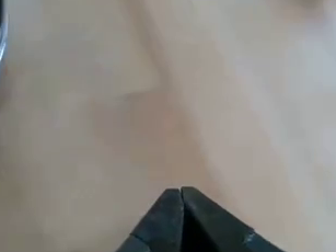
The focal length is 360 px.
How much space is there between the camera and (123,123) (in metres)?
0.149

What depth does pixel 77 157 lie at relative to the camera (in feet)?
0.447

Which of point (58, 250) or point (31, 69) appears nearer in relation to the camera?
point (58, 250)

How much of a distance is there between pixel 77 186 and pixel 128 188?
0.065 ft

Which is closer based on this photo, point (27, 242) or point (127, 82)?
point (27, 242)

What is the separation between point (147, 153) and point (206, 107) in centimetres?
3.8

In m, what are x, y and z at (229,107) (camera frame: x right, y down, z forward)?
(0.029, -0.008, 0.172)

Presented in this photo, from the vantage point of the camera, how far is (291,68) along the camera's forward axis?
0.198 meters

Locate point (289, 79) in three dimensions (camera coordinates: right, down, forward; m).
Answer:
(0.063, -0.024, 0.194)

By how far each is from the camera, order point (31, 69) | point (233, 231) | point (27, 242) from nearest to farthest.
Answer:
point (233, 231)
point (27, 242)
point (31, 69)

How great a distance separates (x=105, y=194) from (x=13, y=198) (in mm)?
33

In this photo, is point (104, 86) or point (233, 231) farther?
point (104, 86)

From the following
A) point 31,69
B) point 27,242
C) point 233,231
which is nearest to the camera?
point 233,231

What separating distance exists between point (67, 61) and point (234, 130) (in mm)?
81

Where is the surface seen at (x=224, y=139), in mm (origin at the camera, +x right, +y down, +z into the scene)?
(25, 6, 164)

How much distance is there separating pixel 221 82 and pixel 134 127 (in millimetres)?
53

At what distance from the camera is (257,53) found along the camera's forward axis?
0.193 metres

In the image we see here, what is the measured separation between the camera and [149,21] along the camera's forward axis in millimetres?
177

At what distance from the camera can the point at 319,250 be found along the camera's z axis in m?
0.156

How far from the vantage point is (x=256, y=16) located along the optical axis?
0.673 ft

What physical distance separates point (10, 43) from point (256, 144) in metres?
0.117

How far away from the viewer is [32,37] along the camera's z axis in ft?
0.495

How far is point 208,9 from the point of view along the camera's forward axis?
19.4cm
